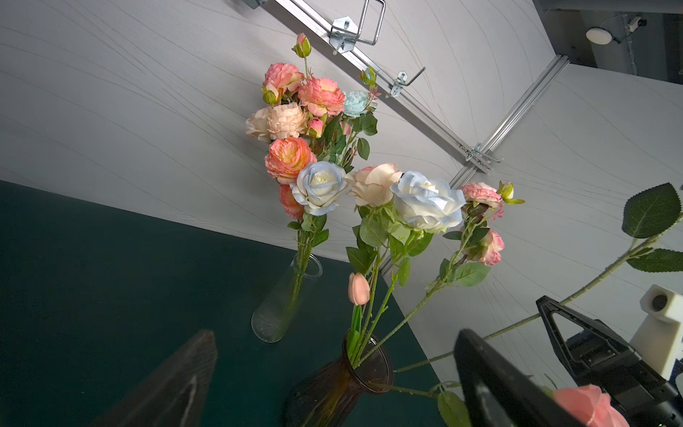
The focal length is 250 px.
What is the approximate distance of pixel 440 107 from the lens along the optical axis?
28.69 inches

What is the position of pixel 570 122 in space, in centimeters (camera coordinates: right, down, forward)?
(66.3, -24.9, 72.7)

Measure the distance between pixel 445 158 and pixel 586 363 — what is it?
671mm

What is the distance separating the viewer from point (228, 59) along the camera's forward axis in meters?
0.501

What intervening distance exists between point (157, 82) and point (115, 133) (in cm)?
14.4

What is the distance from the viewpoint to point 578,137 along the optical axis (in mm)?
703

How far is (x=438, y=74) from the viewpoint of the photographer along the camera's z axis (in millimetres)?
667

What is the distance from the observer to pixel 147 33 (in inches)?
17.28

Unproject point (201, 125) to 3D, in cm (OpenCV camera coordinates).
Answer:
(-32.4, -19.1, 55.3)

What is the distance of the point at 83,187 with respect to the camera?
21.24 inches

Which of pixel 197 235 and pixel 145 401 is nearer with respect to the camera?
pixel 145 401

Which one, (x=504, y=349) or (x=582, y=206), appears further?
(x=504, y=349)

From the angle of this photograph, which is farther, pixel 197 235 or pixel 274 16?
pixel 197 235

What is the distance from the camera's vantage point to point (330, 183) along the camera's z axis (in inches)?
13.28

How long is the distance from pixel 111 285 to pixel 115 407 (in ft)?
1.797

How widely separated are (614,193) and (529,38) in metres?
0.446

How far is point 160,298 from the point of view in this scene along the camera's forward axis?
482 mm

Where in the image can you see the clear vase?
(280, 302)
